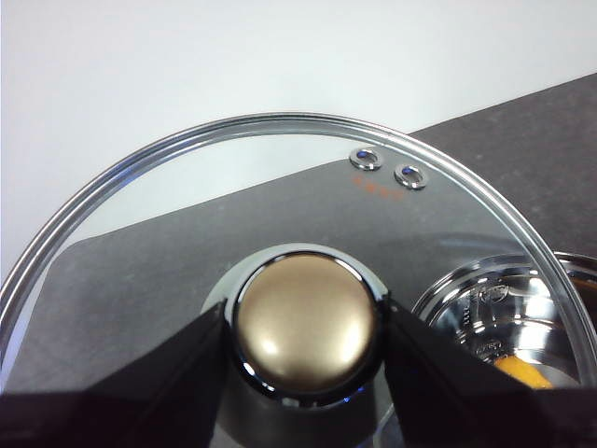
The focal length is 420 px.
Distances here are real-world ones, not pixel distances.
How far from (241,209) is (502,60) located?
54.3 cm

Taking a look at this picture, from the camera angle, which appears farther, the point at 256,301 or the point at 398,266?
the point at 398,266

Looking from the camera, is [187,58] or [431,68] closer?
[187,58]

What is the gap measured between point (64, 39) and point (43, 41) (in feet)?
0.10

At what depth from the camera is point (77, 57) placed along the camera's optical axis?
25.61 inches

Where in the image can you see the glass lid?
[187, 215]

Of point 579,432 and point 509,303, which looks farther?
point 509,303

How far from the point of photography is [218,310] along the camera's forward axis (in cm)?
11.7

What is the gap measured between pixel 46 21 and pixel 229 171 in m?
0.36

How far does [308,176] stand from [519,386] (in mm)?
759

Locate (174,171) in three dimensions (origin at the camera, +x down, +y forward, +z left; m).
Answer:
(-0.101, 0.806, 0.248)

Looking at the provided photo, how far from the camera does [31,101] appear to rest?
0.68 meters

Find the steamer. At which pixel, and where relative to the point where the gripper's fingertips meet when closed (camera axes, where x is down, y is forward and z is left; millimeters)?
(494,309), offset (55, 279, -183)

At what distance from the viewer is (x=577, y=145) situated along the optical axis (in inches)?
27.07

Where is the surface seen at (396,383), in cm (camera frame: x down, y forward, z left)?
(4.0, 10.8, -2.3)

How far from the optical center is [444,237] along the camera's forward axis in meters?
0.55

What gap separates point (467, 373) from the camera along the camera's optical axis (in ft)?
0.28

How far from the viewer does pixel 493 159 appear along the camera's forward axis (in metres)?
0.72

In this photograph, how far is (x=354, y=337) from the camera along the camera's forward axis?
0.11 m
